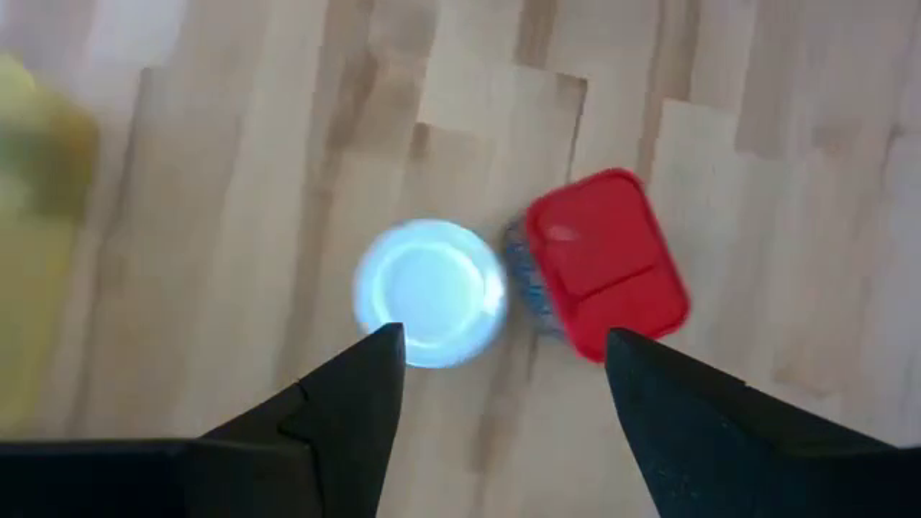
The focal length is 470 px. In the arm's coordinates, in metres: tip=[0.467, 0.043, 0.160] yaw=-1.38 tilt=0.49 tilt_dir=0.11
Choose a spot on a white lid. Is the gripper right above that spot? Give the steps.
White lid: pixel (429, 275)
Spot straight below the gripper: (493, 342)
Error right in the picture ≈ -0.020 m
Error up in the picture ≈ 0.020 m
Picture right, in the arm's axes = (cos(yaw), sin(yaw)) = (cos(-1.38), sin(-1.38)) = (0.190, -0.982)
Picture up, in the arm's axes = (-sin(yaw), cos(yaw)) = (0.982, 0.190)
Move = error right × picture right + error up × picture up = -0.020 × (0.190, -0.982) + 0.020 × (0.982, 0.190) = (0.016, 0.023) m
Goal = tip + move = (0.467, 0.043) + (0.016, 0.023) = (0.483, 0.066) m
Distance to move = √(0.016² + 0.023²) = 0.028 m
Lined up (within 0.02 m)? 0.028 ≥ 0.02, so no
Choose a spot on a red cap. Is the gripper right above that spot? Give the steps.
Red cap: pixel (596, 242)
Spot straight below the gripper: (493, 342)
Error right in the picture ≈ 0.040 m
Error up in the picture ≈ 0.035 m
Picture right, in the arm's axes = (cos(yaw), sin(yaw)) = (cos(-1.38), sin(-1.38)) = (0.190, -0.982)
Picture up, in the arm's axes = (-sin(yaw), cos(yaw)) = (0.982, 0.190)
Move = error right × picture right + error up × picture up = 0.040 × (0.190, -0.982) + 0.035 × (0.982, 0.190) = (0.042, -0.033) m
Goal = tip + move = (0.467, 0.043) + (0.042, -0.033) = (0.509, 0.010) m
Distance to move = √(0.042² + (-0.033)²) = 0.053 m
Lined up (within 0.02 m)? 0.053 ≥ 0.02, so no
